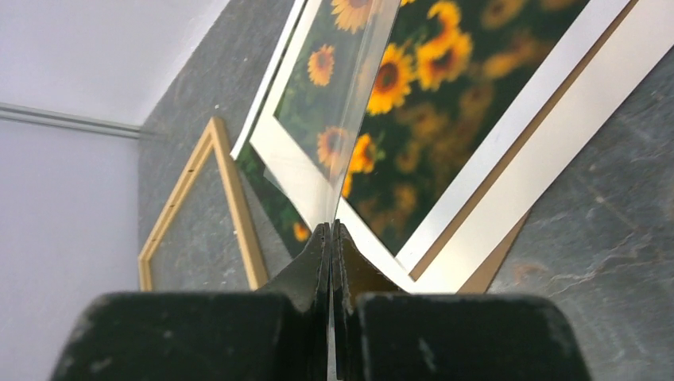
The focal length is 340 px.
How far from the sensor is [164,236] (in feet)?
2.207

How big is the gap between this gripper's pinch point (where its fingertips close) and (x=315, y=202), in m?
0.184

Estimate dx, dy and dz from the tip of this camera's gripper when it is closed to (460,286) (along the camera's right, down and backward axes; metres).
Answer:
(0.081, 0.043, -0.067)

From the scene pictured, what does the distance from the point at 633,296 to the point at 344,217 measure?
0.194 meters

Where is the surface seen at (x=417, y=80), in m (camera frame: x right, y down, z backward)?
(0.061, -0.083, -0.256)

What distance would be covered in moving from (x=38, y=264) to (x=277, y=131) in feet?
2.359

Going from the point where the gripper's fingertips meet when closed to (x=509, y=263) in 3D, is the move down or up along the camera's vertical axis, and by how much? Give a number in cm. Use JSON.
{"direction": "down", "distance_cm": 2.6}

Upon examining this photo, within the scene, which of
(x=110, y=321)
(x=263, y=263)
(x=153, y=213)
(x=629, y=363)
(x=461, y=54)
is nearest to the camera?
(x=110, y=321)

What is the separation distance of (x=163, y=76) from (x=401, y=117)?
64.8 cm

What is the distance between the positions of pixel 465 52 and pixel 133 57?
66.4 centimetres

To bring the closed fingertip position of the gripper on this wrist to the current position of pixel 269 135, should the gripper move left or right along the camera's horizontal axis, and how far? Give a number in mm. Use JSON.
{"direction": "left", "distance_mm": 76}

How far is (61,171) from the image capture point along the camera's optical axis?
0.811m

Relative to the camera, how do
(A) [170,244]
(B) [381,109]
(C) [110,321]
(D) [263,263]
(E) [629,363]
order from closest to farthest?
(C) [110,321] < (E) [629,363] < (B) [381,109] < (D) [263,263] < (A) [170,244]

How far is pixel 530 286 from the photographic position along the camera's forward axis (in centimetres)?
19.2

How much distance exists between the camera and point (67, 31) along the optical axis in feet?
1.906

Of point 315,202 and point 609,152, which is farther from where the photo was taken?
point 315,202

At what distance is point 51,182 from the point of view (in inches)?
31.27

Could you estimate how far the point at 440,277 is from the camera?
23.1 centimetres

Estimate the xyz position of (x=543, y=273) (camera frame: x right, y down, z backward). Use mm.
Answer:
(114, 45, -188)

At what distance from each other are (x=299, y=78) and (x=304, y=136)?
2.61 inches

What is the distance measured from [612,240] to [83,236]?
97.9 cm

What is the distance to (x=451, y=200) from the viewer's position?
9.02 inches

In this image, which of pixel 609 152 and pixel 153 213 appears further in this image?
pixel 153 213

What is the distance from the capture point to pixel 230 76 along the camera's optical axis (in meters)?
0.499

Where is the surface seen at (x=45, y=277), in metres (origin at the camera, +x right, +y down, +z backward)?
(-0.635, 0.188, -0.747)

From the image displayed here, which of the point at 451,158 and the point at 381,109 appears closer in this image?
the point at 451,158

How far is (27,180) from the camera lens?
2.515 ft
